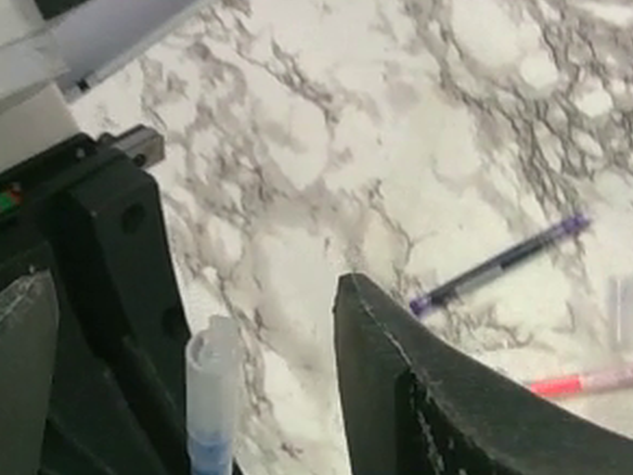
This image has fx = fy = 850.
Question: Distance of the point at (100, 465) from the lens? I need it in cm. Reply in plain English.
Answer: The depth at the point at (100, 465) is 21.0 centimeters.

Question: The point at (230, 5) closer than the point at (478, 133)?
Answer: nope

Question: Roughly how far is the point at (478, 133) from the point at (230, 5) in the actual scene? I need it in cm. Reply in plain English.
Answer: The segment joining the point at (478, 133) and the point at (230, 5) has a length of 25.3 centimeters.

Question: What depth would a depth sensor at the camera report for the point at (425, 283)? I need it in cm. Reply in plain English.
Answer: From the lens, the point at (425, 283) is about 54.0 centimeters away.

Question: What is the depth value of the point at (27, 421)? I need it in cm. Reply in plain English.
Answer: The image puts the point at (27, 421) at a depth of 12.1 centimeters.

